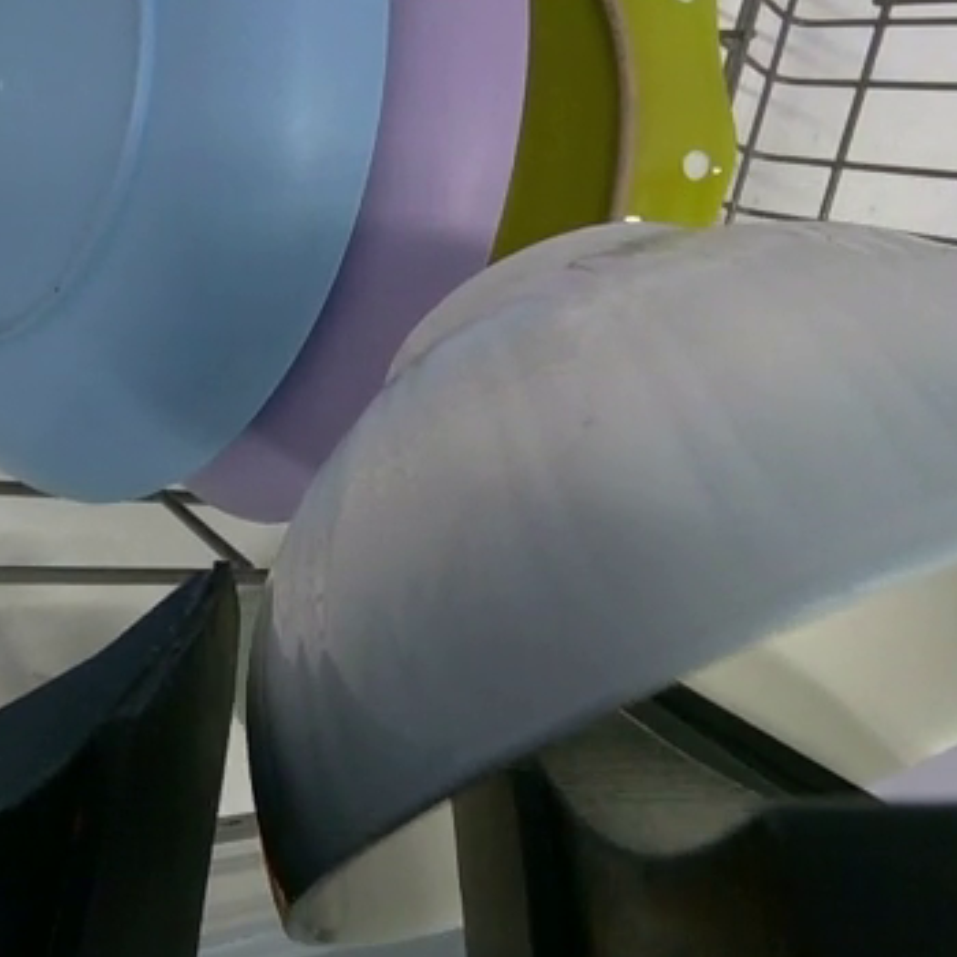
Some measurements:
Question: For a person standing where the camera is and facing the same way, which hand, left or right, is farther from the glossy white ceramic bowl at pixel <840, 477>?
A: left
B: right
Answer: A

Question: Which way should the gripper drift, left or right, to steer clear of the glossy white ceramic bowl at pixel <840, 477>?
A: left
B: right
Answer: A

